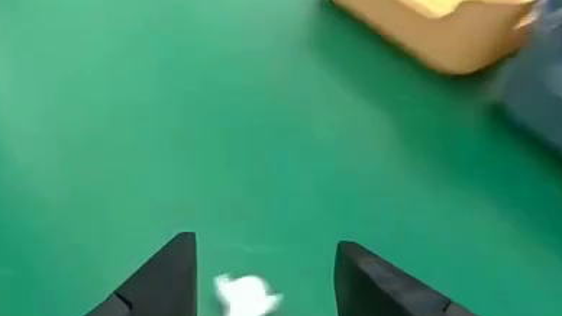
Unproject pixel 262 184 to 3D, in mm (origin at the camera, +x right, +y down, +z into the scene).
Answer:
(-10, 14, 237)

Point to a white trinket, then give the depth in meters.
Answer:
(242, 313), 0.184 meters

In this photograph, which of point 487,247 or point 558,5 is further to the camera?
point 558,5

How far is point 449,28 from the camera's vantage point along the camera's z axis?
292mm

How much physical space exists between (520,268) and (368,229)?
0.070 meters

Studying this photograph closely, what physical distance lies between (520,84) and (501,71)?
0.057 metres

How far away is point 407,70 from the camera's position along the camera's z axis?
325mm

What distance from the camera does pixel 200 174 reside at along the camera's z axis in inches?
9.23

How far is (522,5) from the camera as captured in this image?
0.910 ft

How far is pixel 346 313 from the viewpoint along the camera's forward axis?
95mm

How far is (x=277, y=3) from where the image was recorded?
0.360 m

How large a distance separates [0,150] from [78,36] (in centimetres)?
10.5

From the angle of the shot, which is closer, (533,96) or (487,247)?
(487,247)

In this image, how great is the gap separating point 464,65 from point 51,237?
0.258 meters

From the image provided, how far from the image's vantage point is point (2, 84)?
0.253m

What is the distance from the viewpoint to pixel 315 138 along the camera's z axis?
0.266 meters

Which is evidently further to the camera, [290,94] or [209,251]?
[290,94]

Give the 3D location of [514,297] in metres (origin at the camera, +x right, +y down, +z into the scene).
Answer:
(0.101, 0.061, 0.215)
